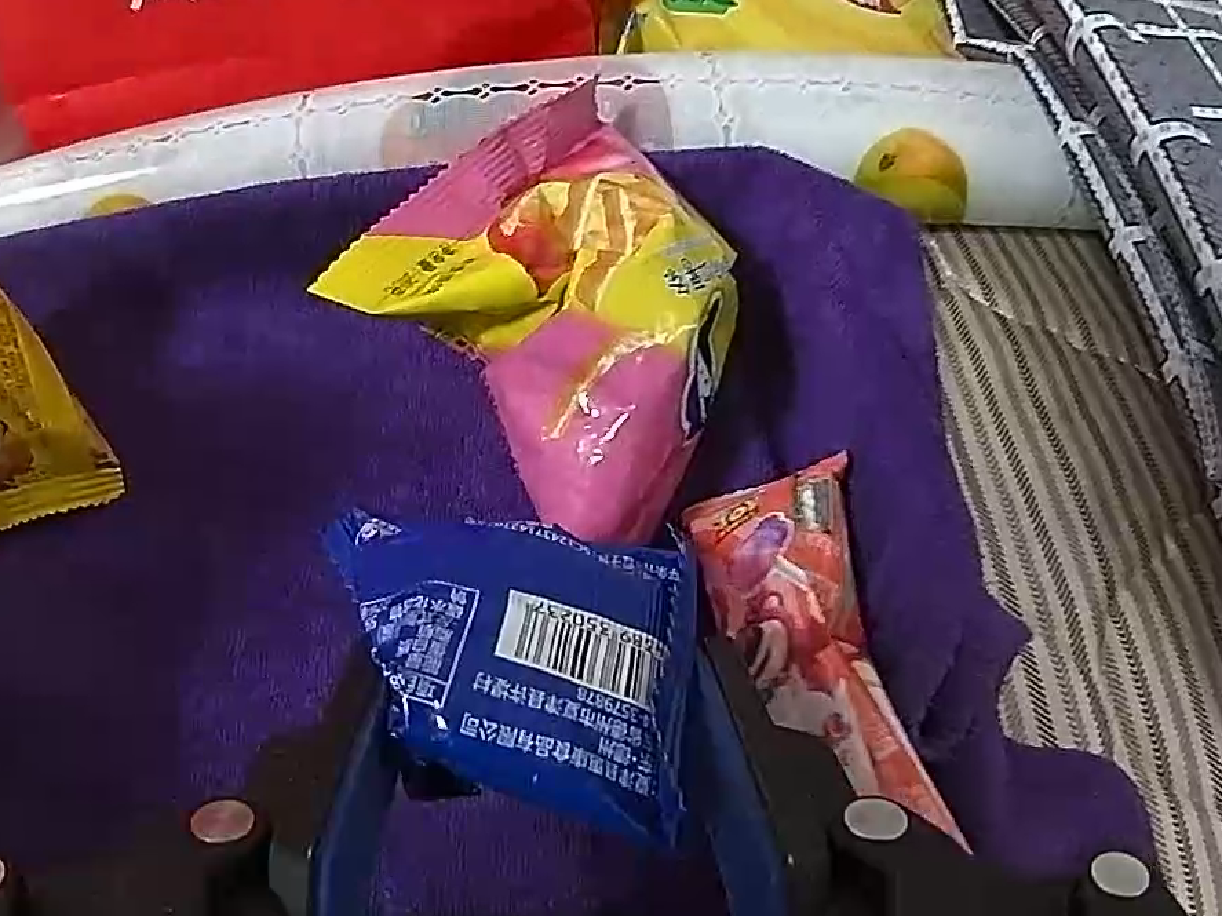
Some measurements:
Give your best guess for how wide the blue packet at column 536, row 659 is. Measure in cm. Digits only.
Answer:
3.9
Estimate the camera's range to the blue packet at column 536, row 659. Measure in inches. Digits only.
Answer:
4.1
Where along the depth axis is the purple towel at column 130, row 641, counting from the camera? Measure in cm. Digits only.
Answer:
18.1
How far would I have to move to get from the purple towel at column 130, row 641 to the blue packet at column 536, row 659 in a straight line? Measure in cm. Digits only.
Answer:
12.5
